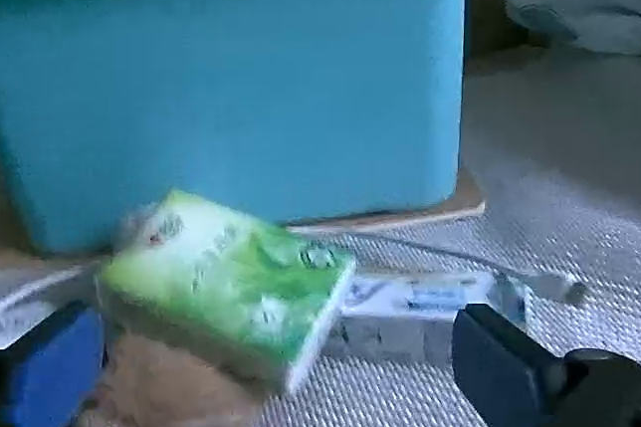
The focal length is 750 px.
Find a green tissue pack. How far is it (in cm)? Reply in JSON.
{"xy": [205, 278], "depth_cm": 23.9}
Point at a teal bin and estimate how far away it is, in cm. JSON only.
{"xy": [249, 36], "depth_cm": 30.3}
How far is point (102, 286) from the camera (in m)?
0.24
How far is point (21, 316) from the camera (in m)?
0.29
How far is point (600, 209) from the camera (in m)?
0.33
